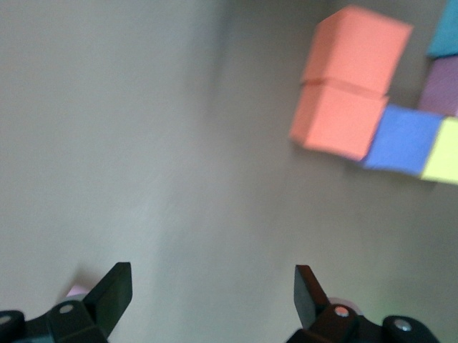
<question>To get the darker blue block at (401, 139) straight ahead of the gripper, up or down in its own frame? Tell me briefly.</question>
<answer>You'd move up.</answer>
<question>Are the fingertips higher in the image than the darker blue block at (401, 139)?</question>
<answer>No.</answer>
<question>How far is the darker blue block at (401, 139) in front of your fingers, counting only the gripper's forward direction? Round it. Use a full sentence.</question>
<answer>For the fingertips to be even with the darker blue block at (401, 139), the arm must advance 11cm.</answer>
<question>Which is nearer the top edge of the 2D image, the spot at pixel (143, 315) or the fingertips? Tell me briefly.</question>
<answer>The fingertips are nearer the top of the 2D image than the spot at pixel (143, 315).</answer>
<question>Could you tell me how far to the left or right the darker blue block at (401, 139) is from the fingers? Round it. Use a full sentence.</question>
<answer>In the left-right direction, the darker blue block at (401, 139) is displaced from the claw by 17cm to the right.</answer>
